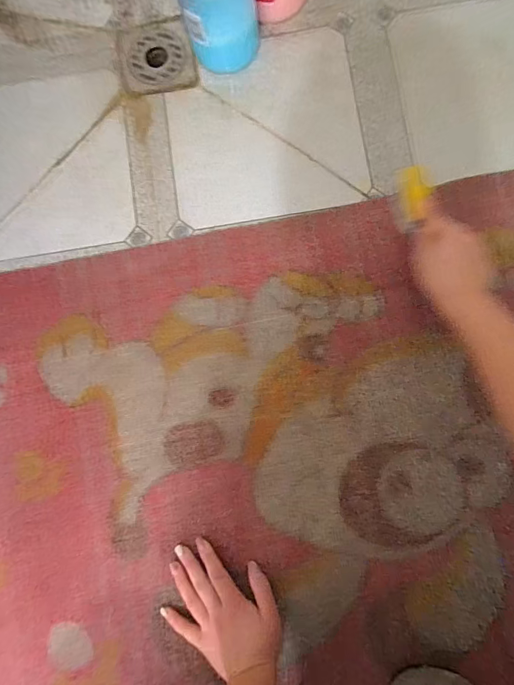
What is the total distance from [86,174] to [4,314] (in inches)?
8.22

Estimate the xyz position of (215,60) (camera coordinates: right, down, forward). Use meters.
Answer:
(-0.054, -0.364, 0.461)

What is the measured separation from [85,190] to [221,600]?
0.52 metres

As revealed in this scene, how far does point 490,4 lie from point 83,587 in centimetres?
87.9

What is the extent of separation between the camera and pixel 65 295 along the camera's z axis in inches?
18.65

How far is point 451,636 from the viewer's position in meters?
0.41

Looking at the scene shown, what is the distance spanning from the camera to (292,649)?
0.42 m

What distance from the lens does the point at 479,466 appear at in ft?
1.38

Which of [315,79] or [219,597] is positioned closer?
[219,597]

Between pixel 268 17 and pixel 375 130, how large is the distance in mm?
200

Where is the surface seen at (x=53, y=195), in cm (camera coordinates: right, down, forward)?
(-26.8, -19.6, 49.0)

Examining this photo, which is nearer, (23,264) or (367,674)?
(367,674)

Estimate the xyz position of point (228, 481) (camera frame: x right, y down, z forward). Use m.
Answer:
(-0.032, 0.162, 0.441)

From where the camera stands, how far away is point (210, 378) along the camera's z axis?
45.1 cm

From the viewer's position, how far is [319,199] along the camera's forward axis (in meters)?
0.45

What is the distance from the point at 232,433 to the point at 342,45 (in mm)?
518

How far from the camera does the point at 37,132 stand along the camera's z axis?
0.49m

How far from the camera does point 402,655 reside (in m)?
0.41

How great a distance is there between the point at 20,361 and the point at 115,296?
5.59 inches

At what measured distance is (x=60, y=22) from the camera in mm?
503
